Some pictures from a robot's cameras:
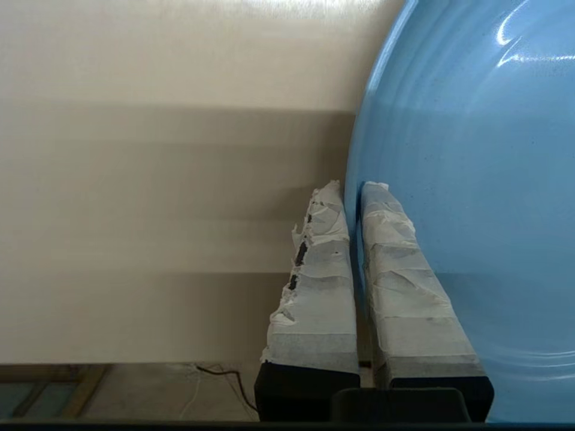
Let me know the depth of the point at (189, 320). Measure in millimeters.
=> 162 mm.
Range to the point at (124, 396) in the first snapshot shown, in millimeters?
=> 1316 mm.
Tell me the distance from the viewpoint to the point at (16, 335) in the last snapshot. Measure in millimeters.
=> 164 mm.
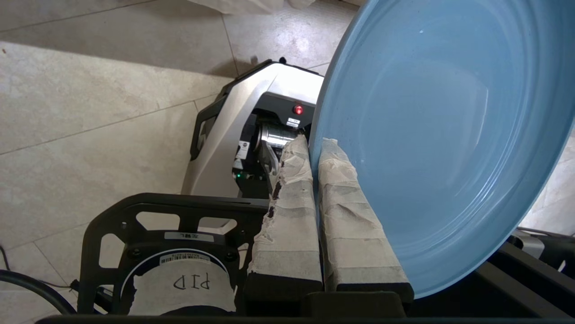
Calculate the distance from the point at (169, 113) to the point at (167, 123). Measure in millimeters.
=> 38 mm.
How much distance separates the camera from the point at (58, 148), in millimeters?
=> 968 mm.
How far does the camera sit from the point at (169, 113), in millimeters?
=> 1033 mm.
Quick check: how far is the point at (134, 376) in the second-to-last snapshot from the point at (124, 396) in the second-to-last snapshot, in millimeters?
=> 96 mm.
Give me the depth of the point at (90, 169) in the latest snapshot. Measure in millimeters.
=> 1023 mm.
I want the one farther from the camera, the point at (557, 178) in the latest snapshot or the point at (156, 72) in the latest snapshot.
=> The point at (557, 178) in the latest snapshot.
